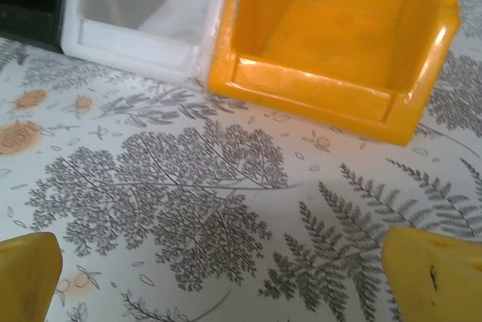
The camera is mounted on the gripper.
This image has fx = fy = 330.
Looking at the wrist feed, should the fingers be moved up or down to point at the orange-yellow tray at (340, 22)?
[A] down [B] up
[B] up
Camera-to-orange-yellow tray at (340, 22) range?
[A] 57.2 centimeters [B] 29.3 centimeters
[B] 29.3 centimeters
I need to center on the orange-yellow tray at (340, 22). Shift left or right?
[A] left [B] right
[B] right
